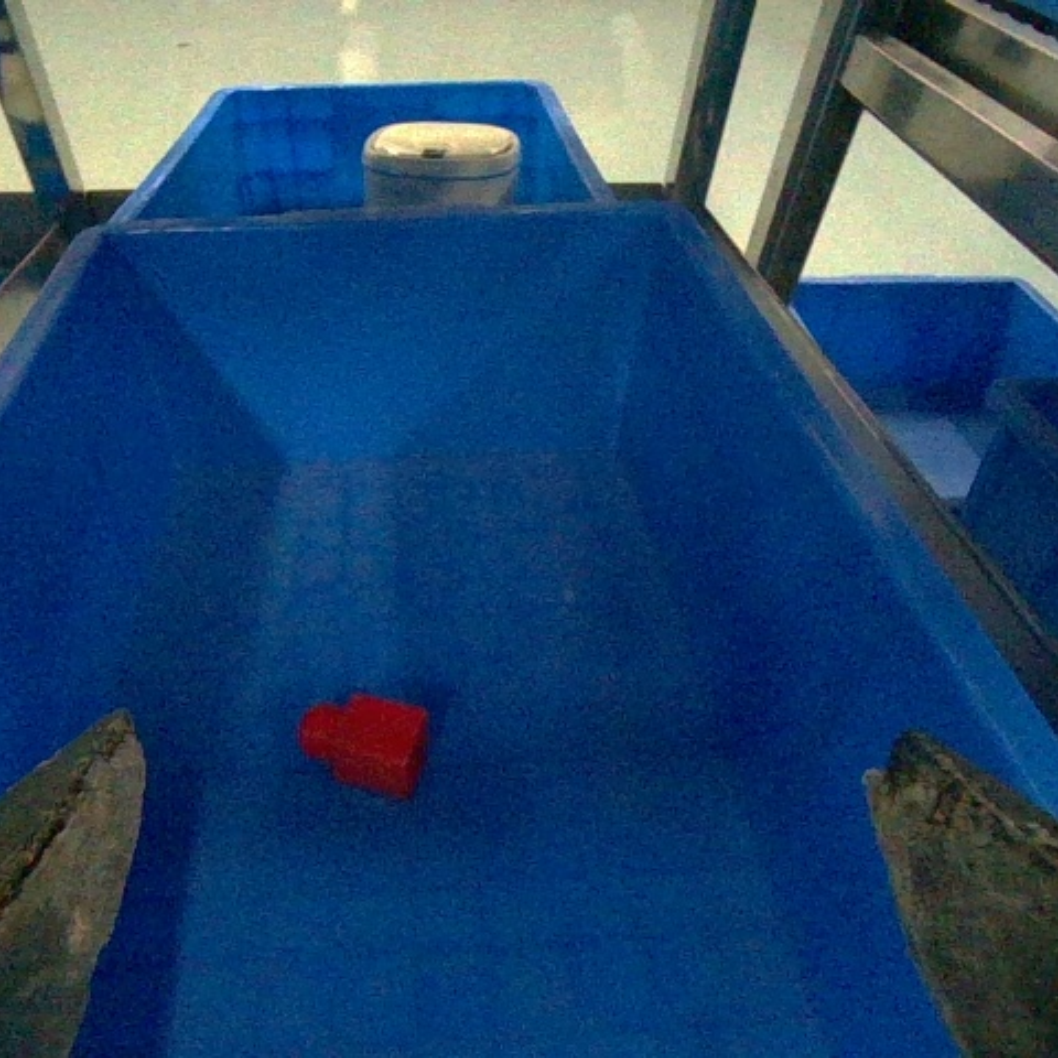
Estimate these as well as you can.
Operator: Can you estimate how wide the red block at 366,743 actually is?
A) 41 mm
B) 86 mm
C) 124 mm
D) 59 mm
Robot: D
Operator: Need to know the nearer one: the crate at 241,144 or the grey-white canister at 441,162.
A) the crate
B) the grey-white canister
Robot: B
